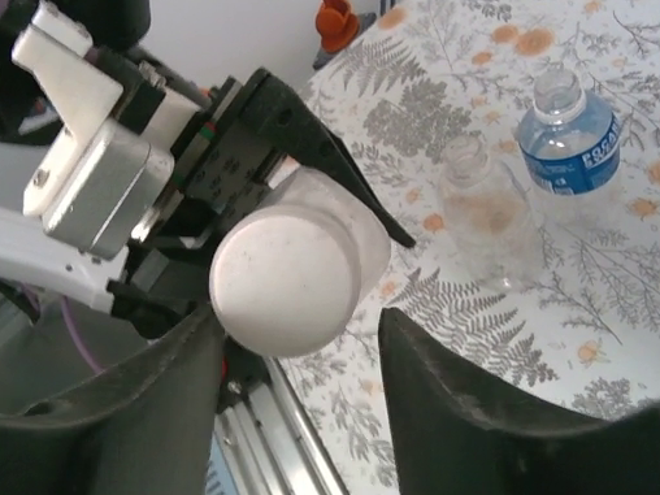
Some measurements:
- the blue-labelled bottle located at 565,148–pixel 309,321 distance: 29 cm.
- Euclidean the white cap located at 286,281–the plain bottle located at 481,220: 27 cm.
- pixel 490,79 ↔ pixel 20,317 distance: 76 cm.
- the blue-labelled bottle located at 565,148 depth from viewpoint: 35 cm.
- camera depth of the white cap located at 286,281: 13 cm.
